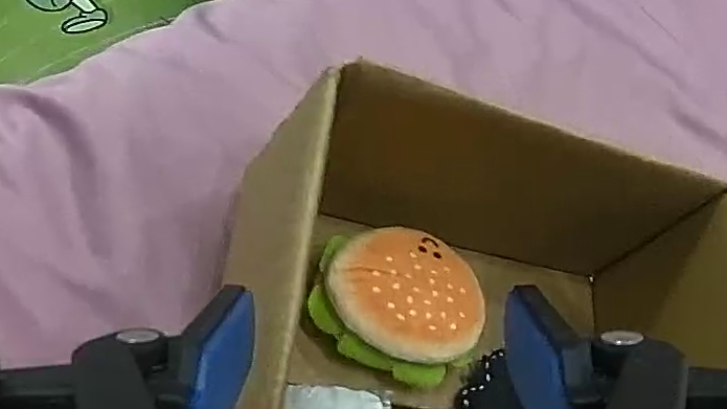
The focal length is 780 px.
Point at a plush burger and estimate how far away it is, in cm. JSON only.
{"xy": [399, 304], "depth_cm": 25.1}
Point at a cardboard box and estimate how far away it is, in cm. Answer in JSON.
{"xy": [631, 243], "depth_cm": 28.9}
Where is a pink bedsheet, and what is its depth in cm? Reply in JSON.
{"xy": [665, 6], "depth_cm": 44.6}
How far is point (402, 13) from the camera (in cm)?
36.7
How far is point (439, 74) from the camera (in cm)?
35.3
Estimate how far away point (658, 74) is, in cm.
40.8
